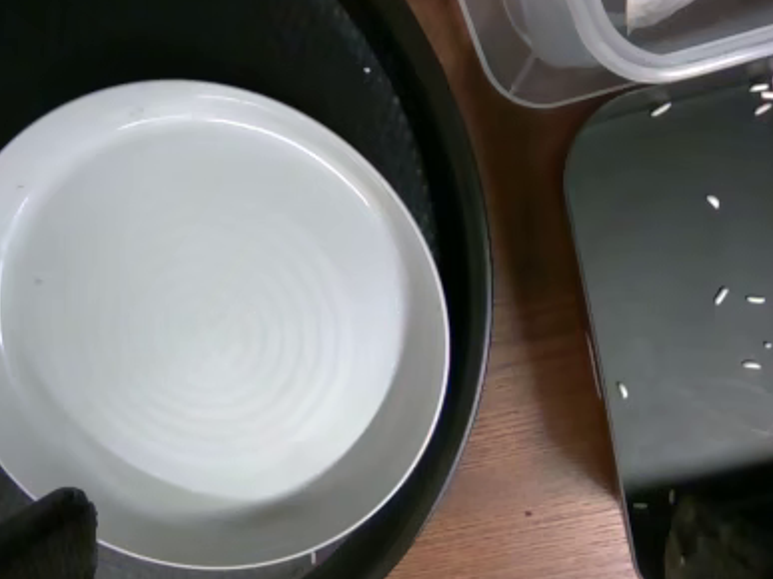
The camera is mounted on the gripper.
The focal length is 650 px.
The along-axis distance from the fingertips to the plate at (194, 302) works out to 6 inches.
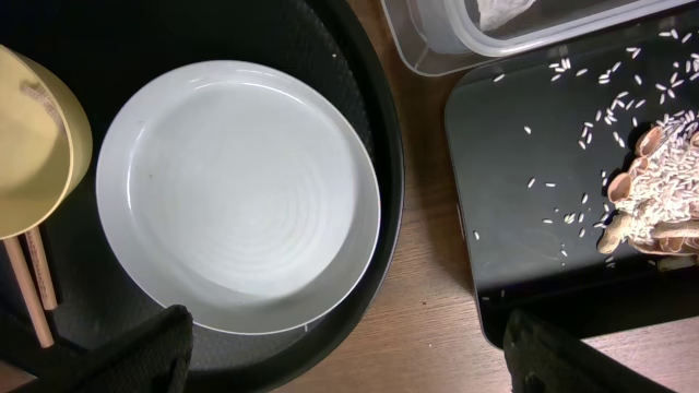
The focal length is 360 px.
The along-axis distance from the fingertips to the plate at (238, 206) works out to 6 inches.
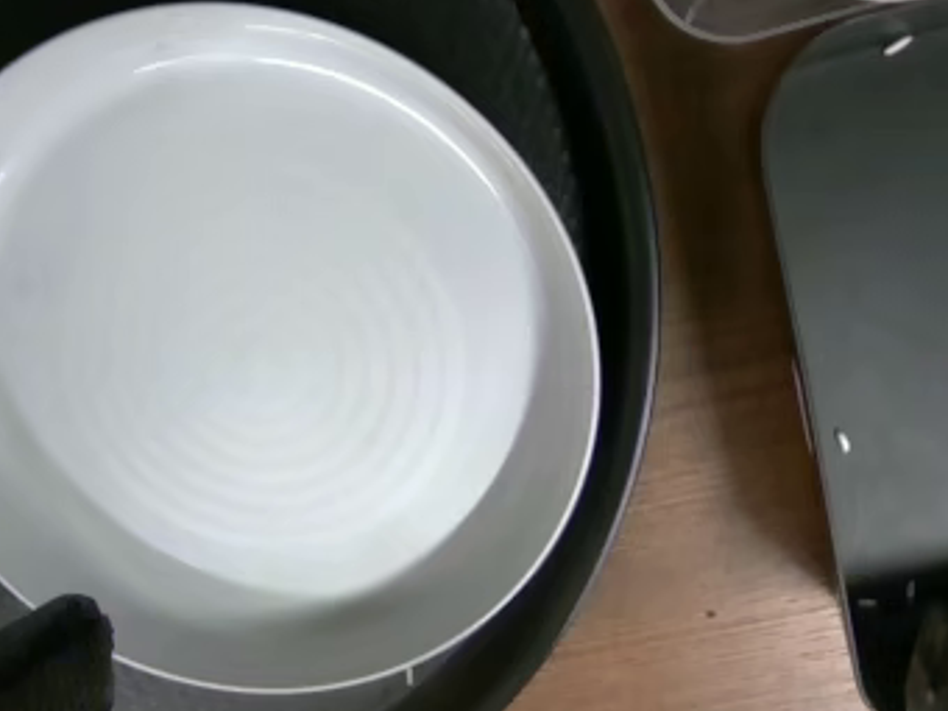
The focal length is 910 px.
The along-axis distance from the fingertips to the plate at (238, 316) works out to 6 inches.
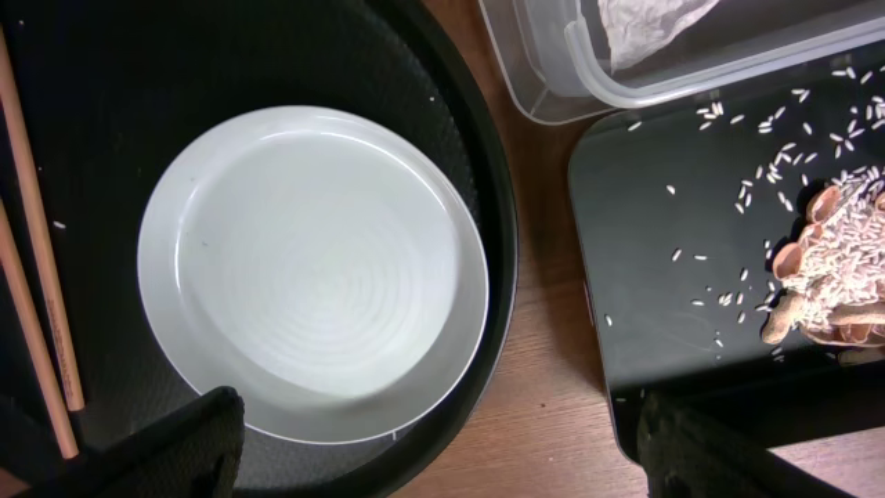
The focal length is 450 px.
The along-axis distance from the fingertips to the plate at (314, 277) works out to 6 inches.
